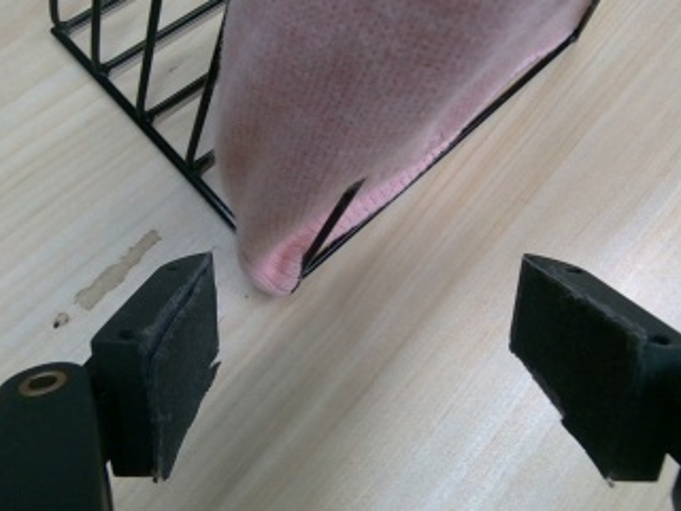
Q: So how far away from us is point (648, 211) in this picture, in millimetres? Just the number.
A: 210
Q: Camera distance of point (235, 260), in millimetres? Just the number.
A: 181
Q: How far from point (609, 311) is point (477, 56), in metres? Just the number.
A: 0.047
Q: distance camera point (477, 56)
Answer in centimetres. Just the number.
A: 7.3
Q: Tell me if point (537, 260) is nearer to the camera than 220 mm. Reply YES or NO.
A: YES
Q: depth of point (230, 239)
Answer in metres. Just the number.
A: 0.184
